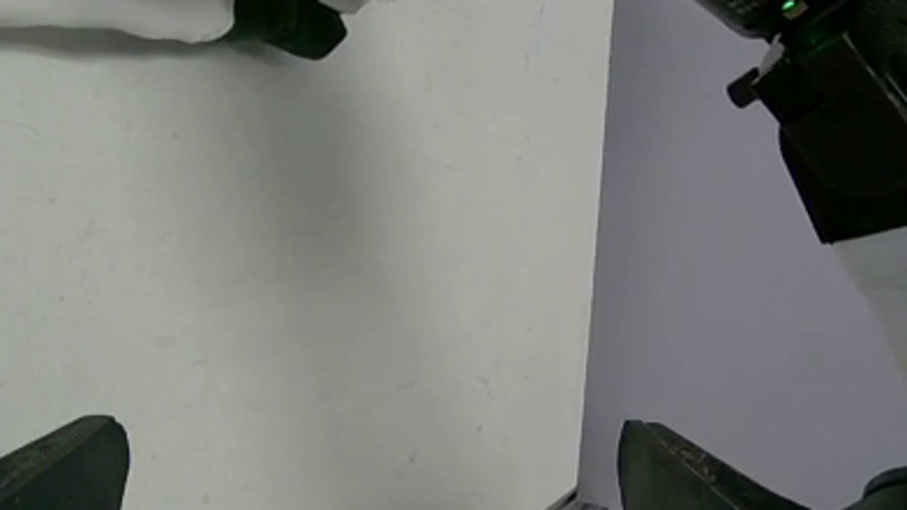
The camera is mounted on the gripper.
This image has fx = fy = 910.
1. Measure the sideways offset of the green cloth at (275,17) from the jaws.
Maybe 46mm to the left.
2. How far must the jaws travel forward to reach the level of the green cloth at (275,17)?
Approx. 245mm.
